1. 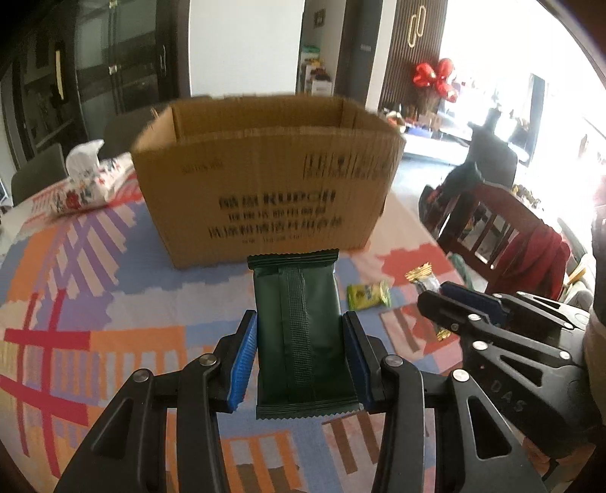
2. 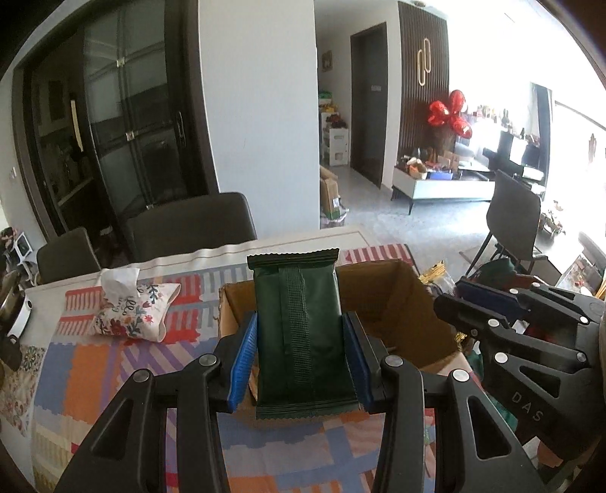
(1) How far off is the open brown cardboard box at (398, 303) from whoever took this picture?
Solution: Approximately 305 mm
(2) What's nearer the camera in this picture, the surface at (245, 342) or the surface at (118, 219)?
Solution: The surface at (245, 342)
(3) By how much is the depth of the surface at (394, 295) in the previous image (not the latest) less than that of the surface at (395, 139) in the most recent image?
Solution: 1817 mm
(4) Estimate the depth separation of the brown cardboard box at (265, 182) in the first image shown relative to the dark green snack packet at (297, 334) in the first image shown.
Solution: Approximately 65 mm
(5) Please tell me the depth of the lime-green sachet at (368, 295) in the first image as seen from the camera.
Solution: Approximately 226 mm
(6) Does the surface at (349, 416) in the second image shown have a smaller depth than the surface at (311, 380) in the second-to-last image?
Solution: No
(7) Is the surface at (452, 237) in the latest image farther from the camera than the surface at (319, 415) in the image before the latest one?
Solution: Yes
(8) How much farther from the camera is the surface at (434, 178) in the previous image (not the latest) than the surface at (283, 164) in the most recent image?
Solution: 858 mm
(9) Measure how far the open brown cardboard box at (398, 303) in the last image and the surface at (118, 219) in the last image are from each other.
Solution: Approximately 1695 mm
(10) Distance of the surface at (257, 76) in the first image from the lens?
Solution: Approximately 970 mm
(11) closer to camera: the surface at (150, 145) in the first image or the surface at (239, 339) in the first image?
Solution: The surface at (239, 339) in the first image
